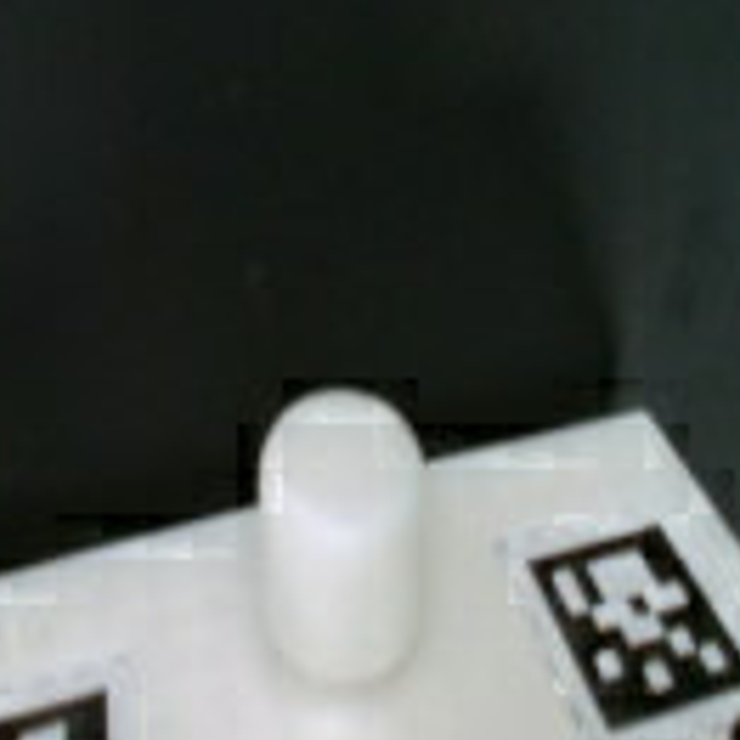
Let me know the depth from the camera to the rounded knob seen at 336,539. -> 9.0 cm
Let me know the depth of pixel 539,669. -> 10.1 cm
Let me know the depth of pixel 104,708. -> 9.3 cm
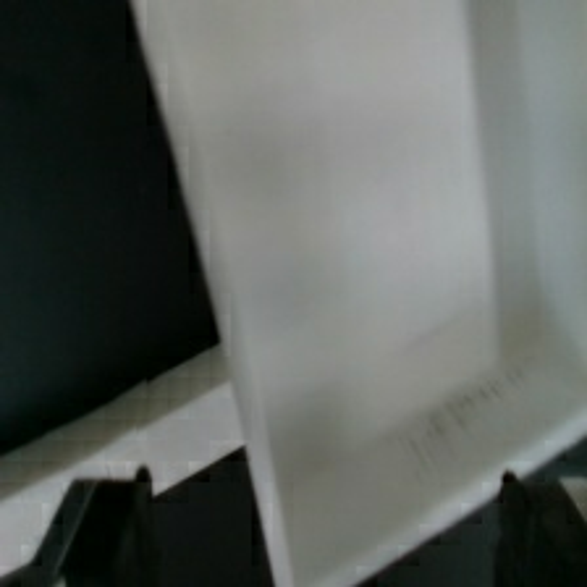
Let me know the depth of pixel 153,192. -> 19.8 cm
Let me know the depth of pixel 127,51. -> 18.7 cm
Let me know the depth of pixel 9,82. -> 18.0 cm
